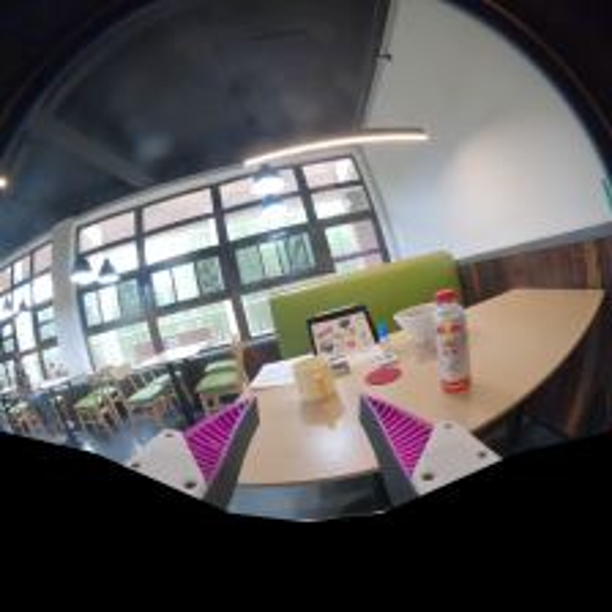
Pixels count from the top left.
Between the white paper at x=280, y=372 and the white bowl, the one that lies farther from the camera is the white paper.
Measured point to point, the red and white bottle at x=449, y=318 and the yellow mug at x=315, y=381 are 294 mm apart.
